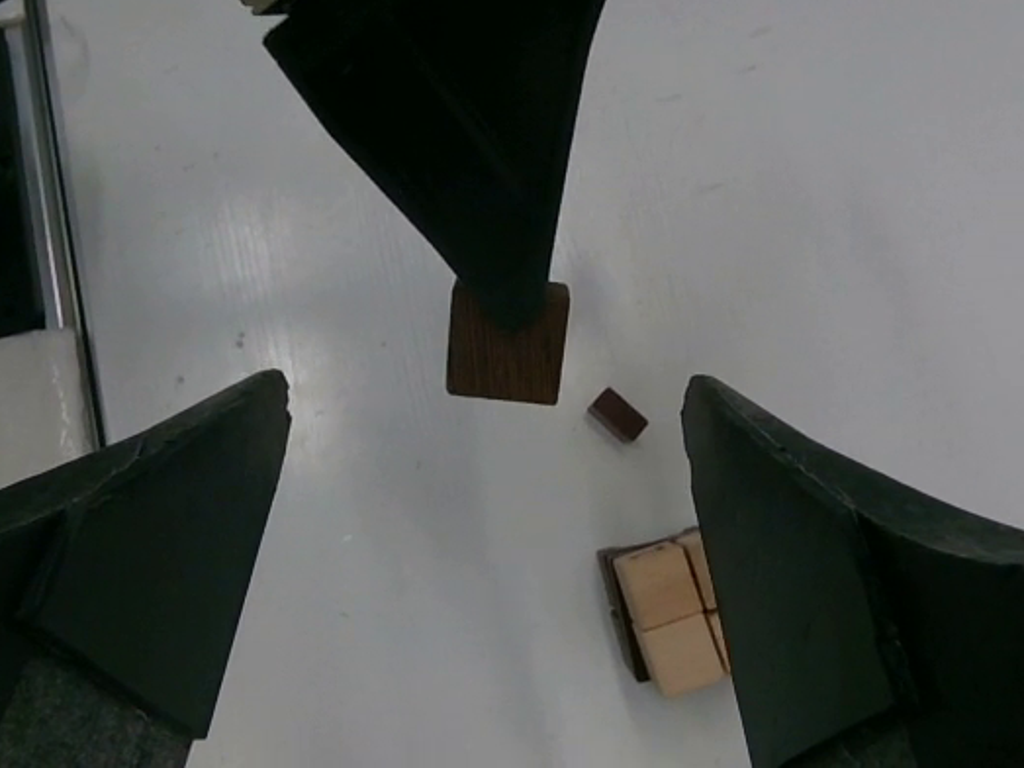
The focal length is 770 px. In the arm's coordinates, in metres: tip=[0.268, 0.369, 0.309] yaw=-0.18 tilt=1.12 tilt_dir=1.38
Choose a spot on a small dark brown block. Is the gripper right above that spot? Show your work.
Small dark brown block: at (615, 414)
Going straight down, the gripper lands at: (496, 455)
Offset right in the picture ≈ 0.063 m
Offset up in the picture ≈ 0.021 m
Picture right, in the arm's axes = (cos(yaw), sin(yaw)) = (cos(-0.18), sin(-0.18)) = (0.984, -0.179)
Picture up, in the arm's axes = (-sin(yaw), cos(yaw)) = (0.179, 0.984)
Move = offset right * picture right + offset up * picture up = 0.063 * (0.984, -0.179) + 0.021 * (0.179, 0.984) = (0.066, 0.009) m
Goal = tip + move = (0.268, 0.369) + (0.066, 0.009) = (0.334, 0.378) m
Distance to move = sqrt(0.066^2 + 0.009^2) = 0.067 m
Lined up (within 0.02 m)? 0.067 >= 0.02, so no
